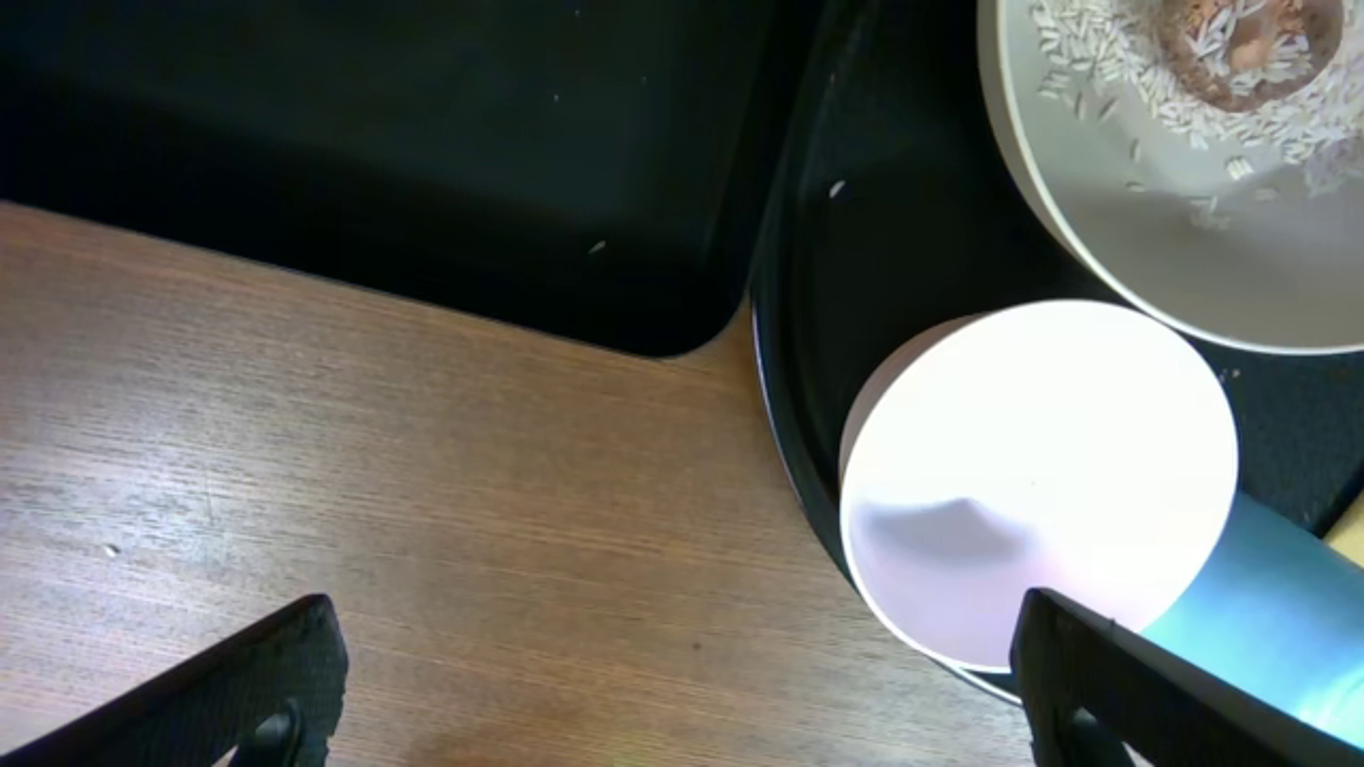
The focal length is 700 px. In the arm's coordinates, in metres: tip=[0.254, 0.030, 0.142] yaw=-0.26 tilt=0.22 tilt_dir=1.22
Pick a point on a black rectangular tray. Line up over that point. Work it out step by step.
Black rectangular tray: pixel (491, 158)
Spot straight below the gripper: (674, 380)
Error right in the image ≈ -0.060 m
Error up in the image ≈ 0.074 m
Image right, in the arm's axes = (cos(yaw), sin(yaw)) = (cos(-0.26), sin(-0.26)) = (0.966, -0.257)
Image up, in the arm's axes = (-sin(yaw), cos(yaw)) = (0.257, 0.966)
Move = error right × image right + error up × image up = -0.060 × (0.966, -0.257) + 0.074 × (0.257, 0.966) = (-0.039, 0.087) m
New position = tip + move = (0.254, 0.030) + (-0.039, 0.087) = (0.215, 0.117) m
Distance to move = √((-0.039)² + 0.087²) = 0.095 m
Lined up before moving (within 0.02 m)? 0.095 ≥ 0.02, so no
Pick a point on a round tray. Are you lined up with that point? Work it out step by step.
Round tray: pixel (911, 252)
Spot straight below the gripper: (674, 380)
Error right in the image ≈ 0.080 m
Error up in the image ≈ 0.045 m
Image right, in the arm's axes = (cos(yaw), sin(yaw)) = (cos(-0.26), sin(-0.26)) = (0.966, -0.257)
Image up, in the arm's axes = (-sin(yaw), cos(yaw)) = (0.257, 0.966)
Move = error right × image right + error up × image up = 0.080 × (0.966, -0.257) + 0.045 × (0.257, 0.966) = (0.089, 0.023) m
New position = tip + move = (0.254, 0.030) + (0.089, 0.023) = (0.343, 0.053) m
Distance to move = √(0.089² + 0.023²) = 0.092 m
Lined up (within 0.02 m)? 0.092 ≥ 0.02, so no
